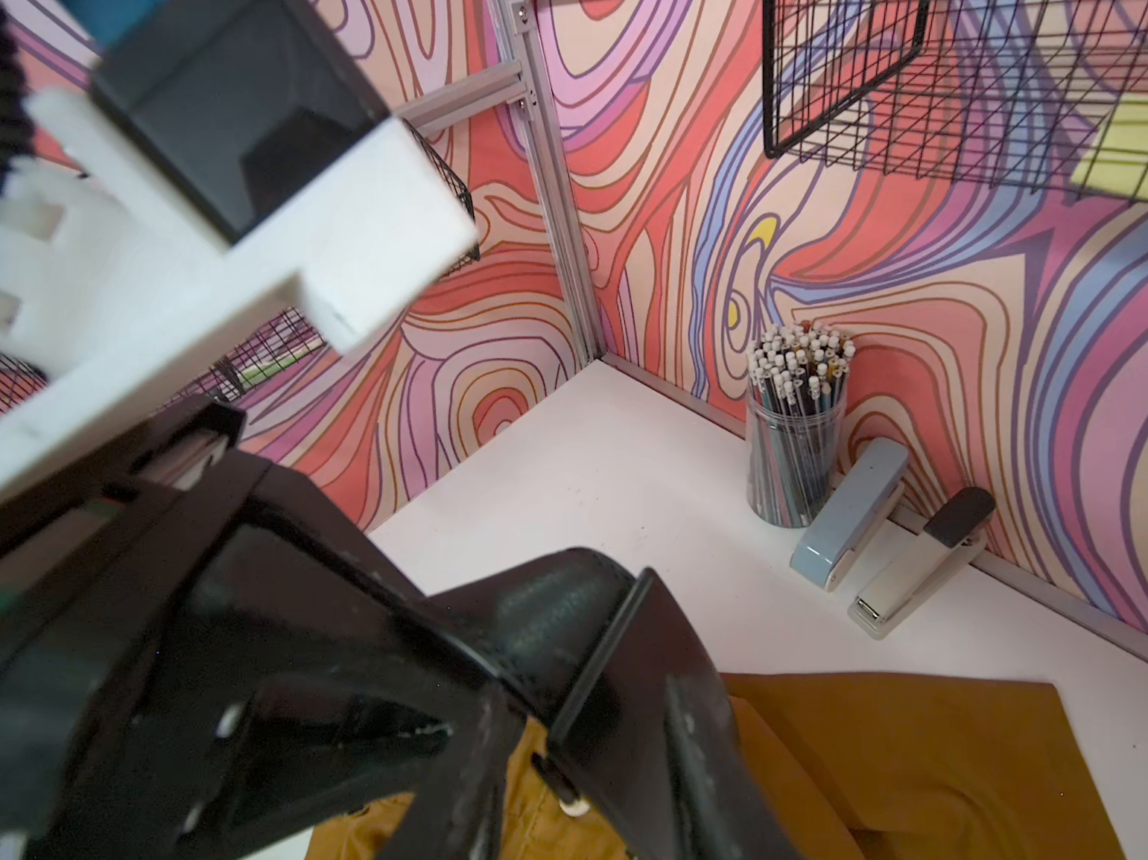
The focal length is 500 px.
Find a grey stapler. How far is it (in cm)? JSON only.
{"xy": [950, 540], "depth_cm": 42.9}
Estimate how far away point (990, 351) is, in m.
0.399
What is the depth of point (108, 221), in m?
0.079
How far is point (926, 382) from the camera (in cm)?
45.1
